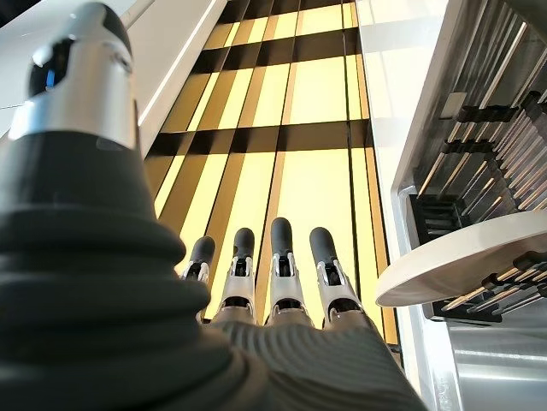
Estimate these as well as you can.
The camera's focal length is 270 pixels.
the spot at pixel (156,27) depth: 105.8 cm
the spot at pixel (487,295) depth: 34.9 cm
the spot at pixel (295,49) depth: 129.1 cm
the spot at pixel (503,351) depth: 39.1 cm
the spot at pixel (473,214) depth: 44.7 cm
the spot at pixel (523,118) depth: 32.1 cm
